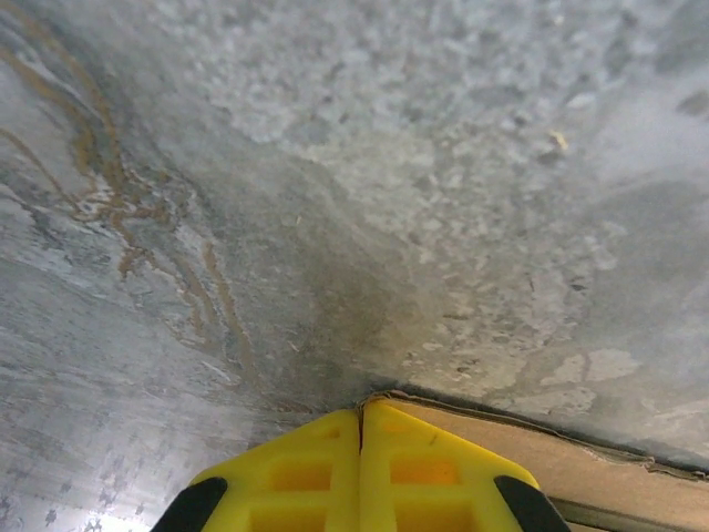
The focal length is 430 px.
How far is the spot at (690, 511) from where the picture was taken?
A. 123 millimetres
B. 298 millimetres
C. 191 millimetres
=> A
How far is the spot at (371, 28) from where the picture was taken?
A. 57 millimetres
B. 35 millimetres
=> B
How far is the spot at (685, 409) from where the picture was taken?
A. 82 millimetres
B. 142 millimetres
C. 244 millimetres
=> A
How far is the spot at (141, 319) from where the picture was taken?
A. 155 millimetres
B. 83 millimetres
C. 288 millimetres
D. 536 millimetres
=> B
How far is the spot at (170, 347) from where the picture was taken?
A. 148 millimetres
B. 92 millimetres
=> B
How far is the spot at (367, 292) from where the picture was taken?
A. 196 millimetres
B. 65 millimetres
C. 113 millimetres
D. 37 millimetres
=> B
